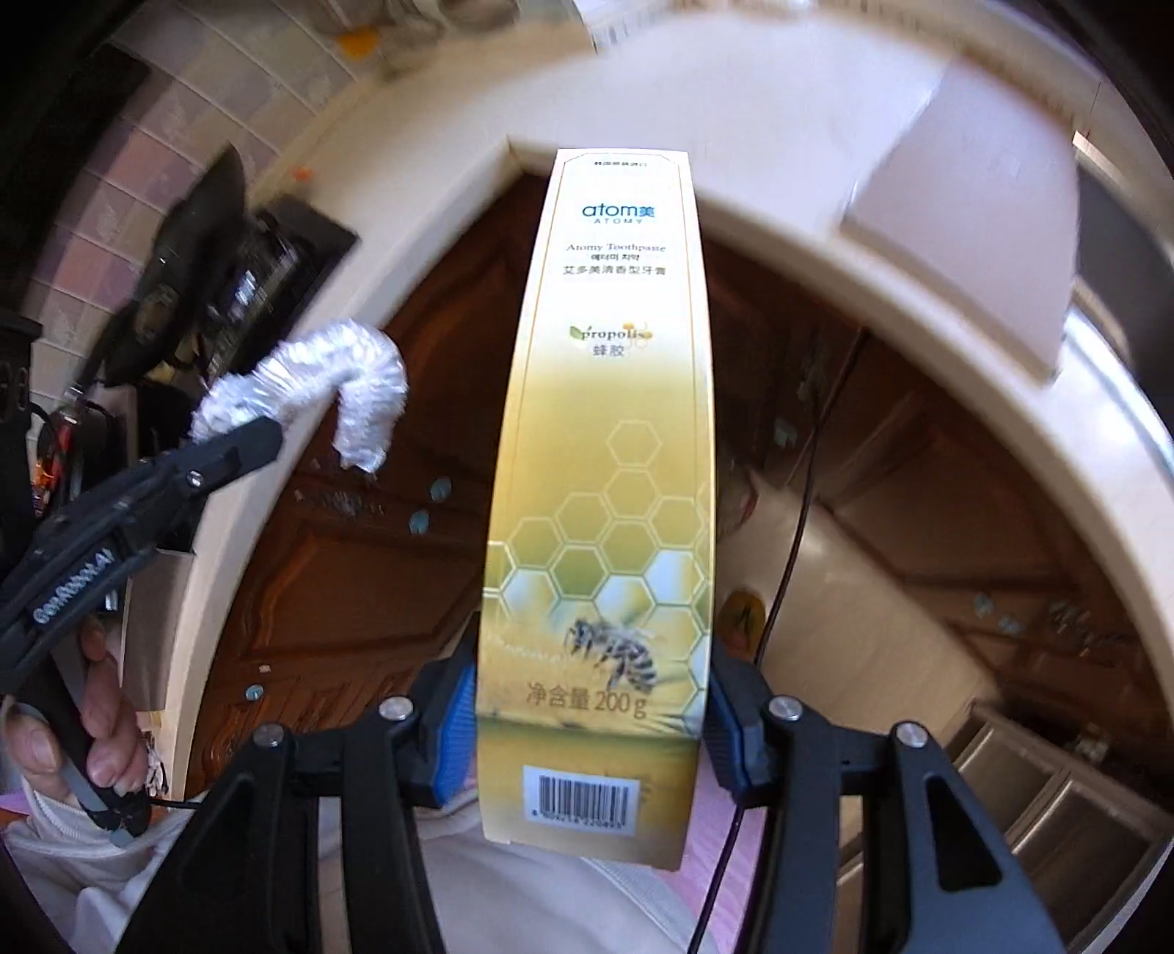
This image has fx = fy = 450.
Width of the toothpaste box greater than 7.3 cm? Write 1 for yes and 0 for no.
=> 0
how far away is the toothpaste box from the camera in this shot
(Unit: centimeters)
=> approximately 9.7 cm
